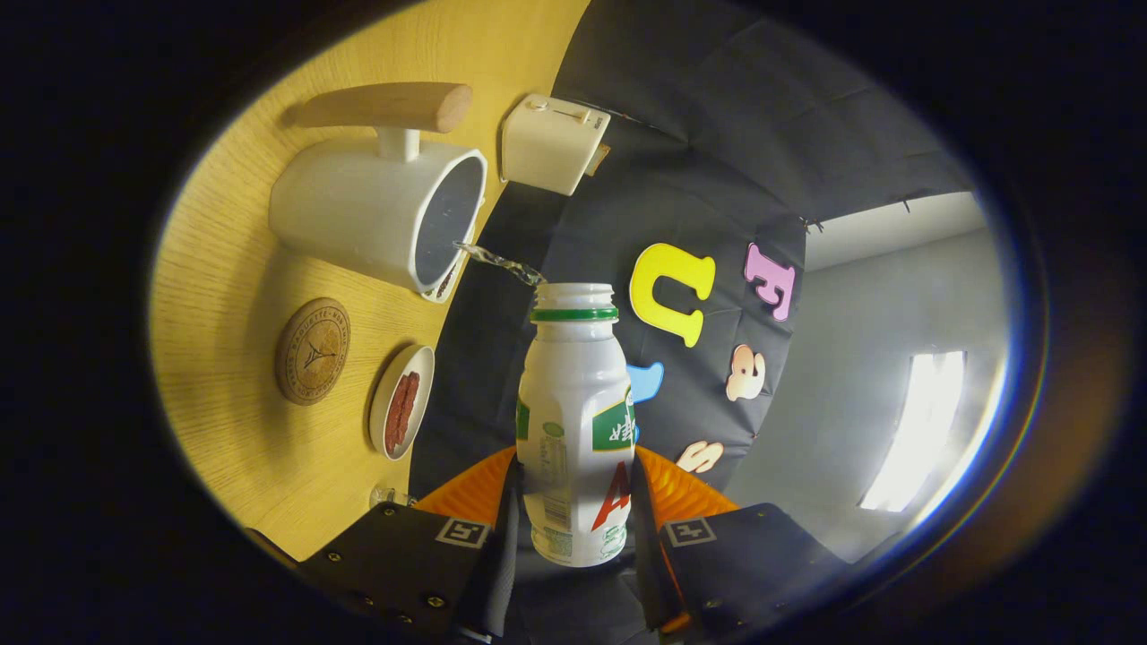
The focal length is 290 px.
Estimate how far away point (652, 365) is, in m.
0.768
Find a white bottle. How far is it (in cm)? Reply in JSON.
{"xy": [575, 399], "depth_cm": 10.2}
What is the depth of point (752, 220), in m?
0.805
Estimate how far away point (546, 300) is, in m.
0.110
